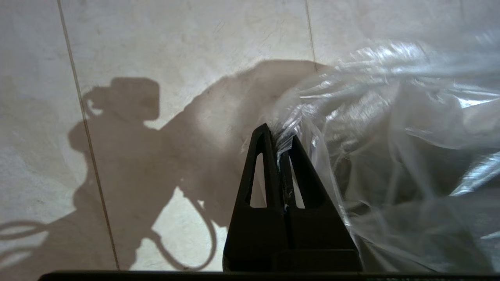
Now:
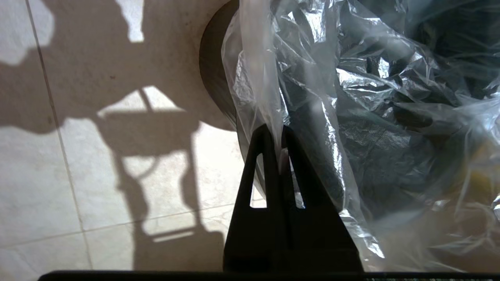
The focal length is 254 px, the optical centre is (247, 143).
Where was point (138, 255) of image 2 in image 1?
out of view
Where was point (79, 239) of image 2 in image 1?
out of view
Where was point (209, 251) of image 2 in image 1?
out of view
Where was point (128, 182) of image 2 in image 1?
out of view
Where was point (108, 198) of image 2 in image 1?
out of view
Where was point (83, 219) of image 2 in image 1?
out of view
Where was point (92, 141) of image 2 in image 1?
out of view
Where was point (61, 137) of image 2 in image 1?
out of view
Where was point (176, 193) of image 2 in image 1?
out of view
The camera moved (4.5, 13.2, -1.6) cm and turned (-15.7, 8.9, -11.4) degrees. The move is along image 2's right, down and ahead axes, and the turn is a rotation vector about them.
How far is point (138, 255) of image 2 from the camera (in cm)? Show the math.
Same point in image 1: out of view, so can't triangulate
Depth: about 47.5 cm
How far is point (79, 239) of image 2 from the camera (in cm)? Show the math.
Same point in image 1: out of view, so can't triangulate
Depth: about 42.3 cm
